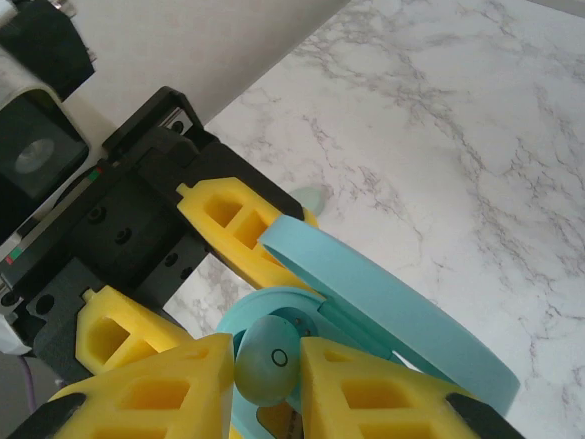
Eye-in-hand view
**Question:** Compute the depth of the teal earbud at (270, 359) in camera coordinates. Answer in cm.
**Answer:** 8.7 centimeters

